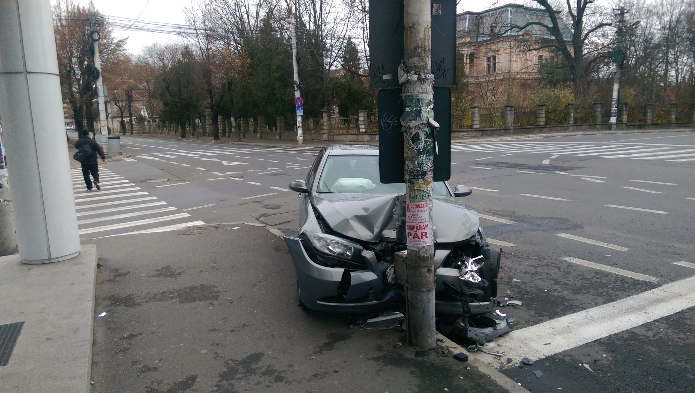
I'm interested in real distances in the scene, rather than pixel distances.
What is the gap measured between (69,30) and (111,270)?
42.0 m

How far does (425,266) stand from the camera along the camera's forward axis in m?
3.66

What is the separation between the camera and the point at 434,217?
175 inches

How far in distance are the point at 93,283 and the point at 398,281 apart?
378cm

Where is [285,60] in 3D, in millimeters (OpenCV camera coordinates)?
(-5711, -12560, 42844)

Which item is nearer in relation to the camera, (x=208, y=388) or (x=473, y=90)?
(x=208, y=388)

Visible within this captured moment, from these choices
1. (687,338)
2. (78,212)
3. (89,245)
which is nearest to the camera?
(687,338)

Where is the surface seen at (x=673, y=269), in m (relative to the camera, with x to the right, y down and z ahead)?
(4.08, 0.92, 5.80)

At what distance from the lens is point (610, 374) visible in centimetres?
355

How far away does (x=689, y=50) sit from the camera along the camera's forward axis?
4669 centimetres

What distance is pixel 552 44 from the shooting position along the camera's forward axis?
144 feet

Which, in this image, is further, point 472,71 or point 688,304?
point 472,71

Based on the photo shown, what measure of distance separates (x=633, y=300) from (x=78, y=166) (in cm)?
2664

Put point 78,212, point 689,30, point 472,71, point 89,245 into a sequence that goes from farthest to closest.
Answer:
1. point 472,71
2. point 689,30
3. point 78,212
4. point 89,245

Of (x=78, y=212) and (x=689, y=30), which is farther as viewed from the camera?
(x=689, y=30)

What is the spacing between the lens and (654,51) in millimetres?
46406

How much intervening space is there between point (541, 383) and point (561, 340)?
80 cm

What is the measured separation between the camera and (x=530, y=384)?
3432mm

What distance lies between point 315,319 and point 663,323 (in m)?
3.32

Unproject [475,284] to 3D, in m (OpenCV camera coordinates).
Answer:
(1.10, 0.76, 3.98)

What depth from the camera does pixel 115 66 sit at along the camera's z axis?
43.6m

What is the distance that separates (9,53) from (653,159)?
65.0 feet

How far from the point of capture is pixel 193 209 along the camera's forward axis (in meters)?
11.2
